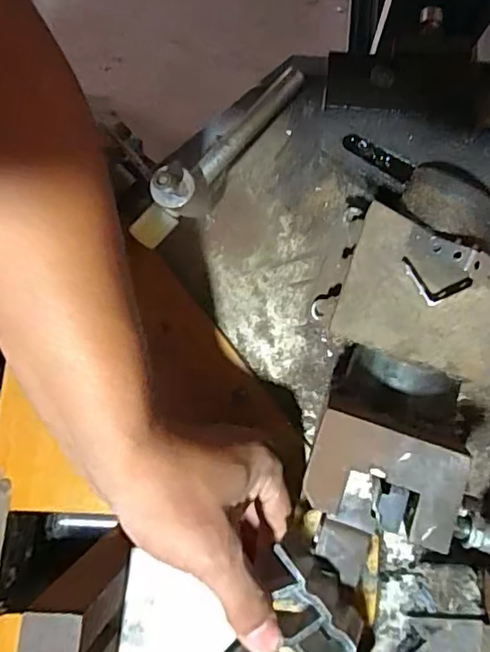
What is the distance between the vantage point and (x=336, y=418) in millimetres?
289

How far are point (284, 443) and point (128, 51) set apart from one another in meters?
1.248

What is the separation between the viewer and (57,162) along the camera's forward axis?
290mm

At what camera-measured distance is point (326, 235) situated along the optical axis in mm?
406

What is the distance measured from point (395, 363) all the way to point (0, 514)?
31.1cm

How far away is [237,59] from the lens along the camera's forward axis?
136.3 centimetres

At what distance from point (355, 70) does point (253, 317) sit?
20.1cm

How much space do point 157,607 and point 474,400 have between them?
0.778 feet

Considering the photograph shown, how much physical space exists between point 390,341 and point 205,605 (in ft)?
0.639

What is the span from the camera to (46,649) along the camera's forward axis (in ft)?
1.090

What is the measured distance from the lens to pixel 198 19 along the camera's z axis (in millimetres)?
1449

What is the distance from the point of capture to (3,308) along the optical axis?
0.320 m

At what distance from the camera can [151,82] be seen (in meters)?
1.367

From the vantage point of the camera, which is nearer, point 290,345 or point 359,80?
point 359,80

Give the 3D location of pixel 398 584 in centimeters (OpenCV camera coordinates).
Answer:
(11.3, 17.5, 40.8)

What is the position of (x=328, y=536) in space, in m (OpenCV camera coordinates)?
(0.057, 0.123, 0.361)

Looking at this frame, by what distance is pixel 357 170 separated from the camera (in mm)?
362

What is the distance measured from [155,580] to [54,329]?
0.563ft

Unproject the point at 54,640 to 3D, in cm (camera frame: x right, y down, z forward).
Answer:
(-8.4, 14.4, 33.1)
